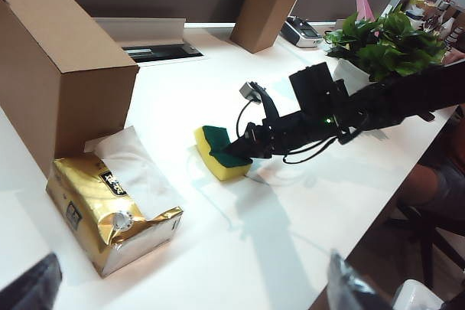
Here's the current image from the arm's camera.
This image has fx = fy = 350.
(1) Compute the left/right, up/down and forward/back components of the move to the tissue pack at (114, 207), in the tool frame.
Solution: 116 millimetres left; 180 millimetres down; 224 millimetres forward
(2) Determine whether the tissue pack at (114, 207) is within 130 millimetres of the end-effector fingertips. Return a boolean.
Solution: False
